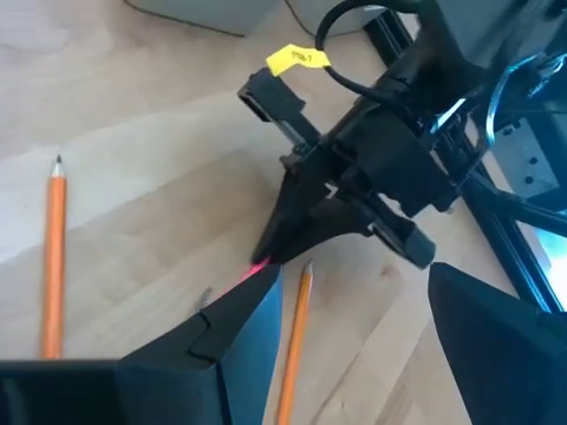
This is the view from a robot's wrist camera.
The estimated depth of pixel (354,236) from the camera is 349 mm.
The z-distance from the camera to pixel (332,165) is 253 mm.
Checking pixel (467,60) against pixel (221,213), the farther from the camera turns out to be pixel (221,213).
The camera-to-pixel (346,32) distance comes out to 449 mm.
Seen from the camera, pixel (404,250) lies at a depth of 269 mm.
